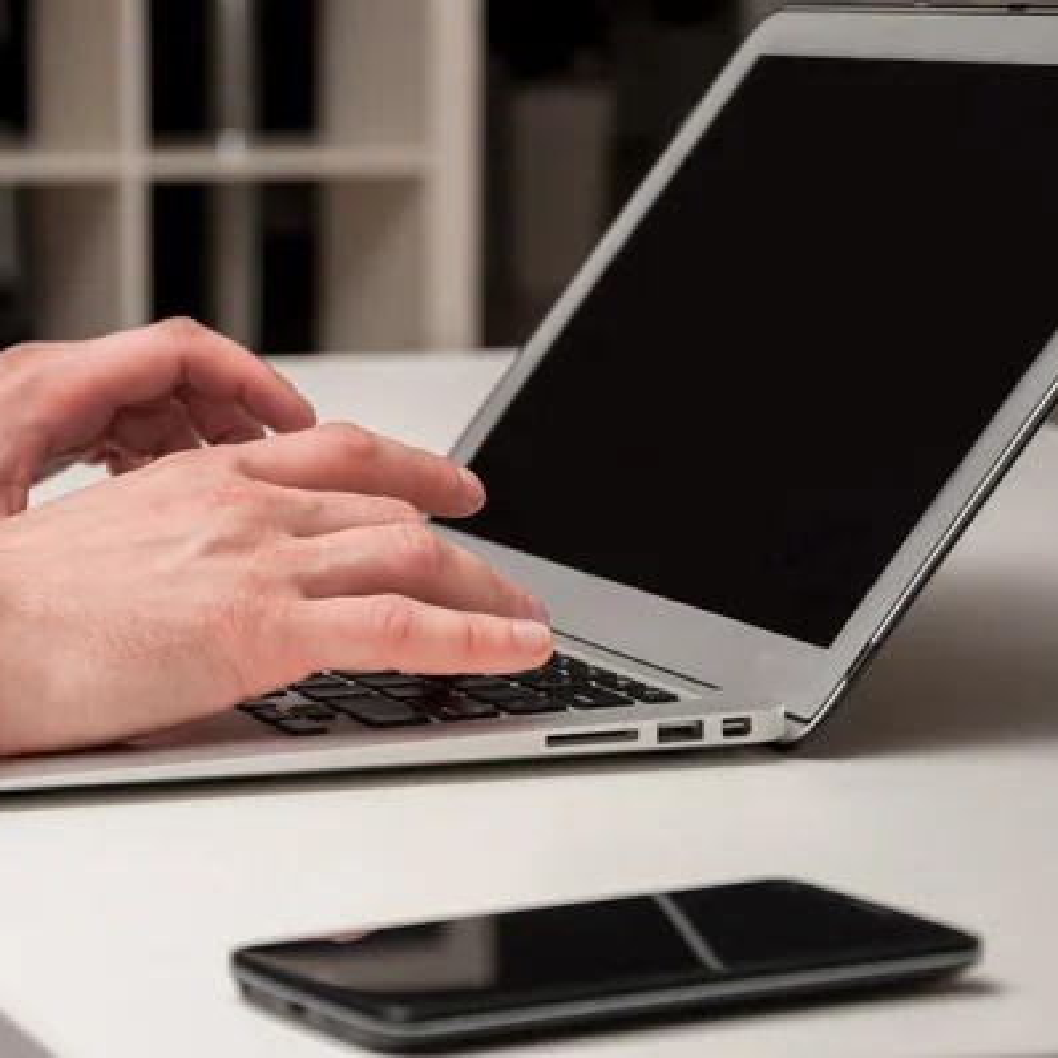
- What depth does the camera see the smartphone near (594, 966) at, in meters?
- It's roughly 0.73 m from the lens.
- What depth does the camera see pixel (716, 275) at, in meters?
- It's roughly 1.05 m from the lens.
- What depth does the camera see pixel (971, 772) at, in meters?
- It's roughly 0.89 m from the lens.
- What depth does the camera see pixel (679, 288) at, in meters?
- It's roughly 1.06 m from the lens.
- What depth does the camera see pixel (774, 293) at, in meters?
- It's roughly 1.02 m from the lens.
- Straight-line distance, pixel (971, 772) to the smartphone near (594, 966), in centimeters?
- I'd say 19 cm.
